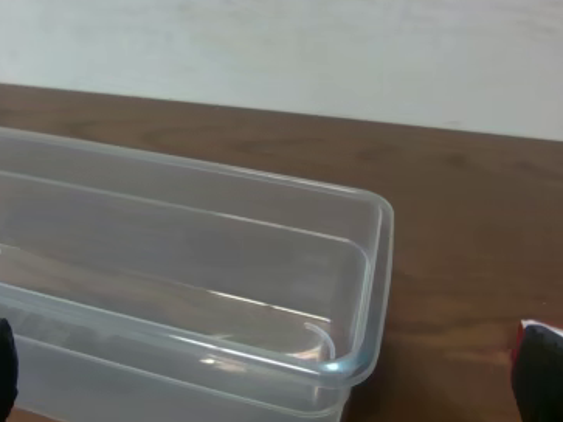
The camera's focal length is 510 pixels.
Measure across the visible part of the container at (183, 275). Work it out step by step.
Real size ≈ 15.8 cm
Opposite edges: (50, 417), (97, 145)
Size in pixels = √((97 - 50)² + (417 - 145)²) = 276 px
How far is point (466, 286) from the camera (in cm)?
36.6
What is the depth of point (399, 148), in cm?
55.4
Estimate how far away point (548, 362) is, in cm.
8.4
